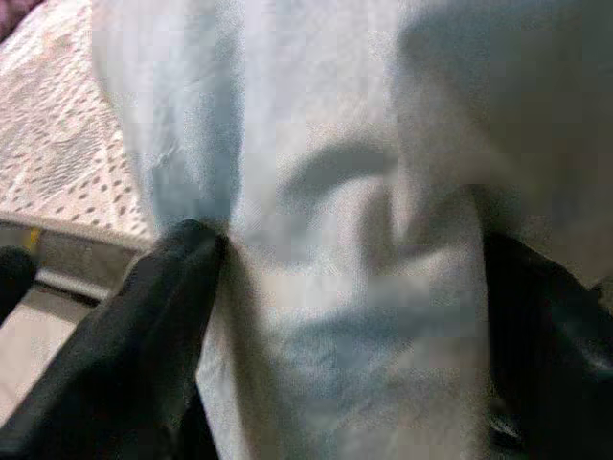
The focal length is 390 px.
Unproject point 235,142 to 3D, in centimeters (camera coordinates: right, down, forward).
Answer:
(-1.5, -1.8, 8.2)

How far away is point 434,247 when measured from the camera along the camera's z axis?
0.070m

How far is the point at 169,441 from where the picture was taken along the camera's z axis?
66 millimetres

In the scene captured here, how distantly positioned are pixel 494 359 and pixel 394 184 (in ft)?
0.143

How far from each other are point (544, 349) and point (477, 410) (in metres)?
0.017

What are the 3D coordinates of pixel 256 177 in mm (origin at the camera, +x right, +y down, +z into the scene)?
(-10, -10, 80)

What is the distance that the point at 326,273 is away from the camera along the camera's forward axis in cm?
7.5

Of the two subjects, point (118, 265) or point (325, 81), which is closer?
point (325, 81)

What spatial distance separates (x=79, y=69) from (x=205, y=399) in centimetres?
56.2

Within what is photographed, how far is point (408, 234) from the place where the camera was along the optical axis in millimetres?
69

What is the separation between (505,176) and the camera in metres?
0.075

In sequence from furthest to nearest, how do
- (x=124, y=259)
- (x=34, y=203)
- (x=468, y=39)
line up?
(x=34, y=203) > (x=124, y=259) > (x=468, y=39)

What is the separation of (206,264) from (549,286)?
2.54 inches

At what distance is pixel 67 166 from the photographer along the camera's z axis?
1.258 ft

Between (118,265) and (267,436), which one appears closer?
(267,436)

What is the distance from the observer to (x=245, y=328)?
90mm

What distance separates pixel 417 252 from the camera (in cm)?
7.0

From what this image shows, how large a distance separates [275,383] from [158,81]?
74 mm

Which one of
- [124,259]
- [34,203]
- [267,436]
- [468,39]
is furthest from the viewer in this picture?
[34,203]

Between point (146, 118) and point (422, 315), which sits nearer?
point (422, 315)

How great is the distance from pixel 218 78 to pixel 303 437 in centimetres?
7.8

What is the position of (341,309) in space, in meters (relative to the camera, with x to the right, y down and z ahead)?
(0.007, 0.015, 0.073)

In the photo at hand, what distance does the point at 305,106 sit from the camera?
71mm
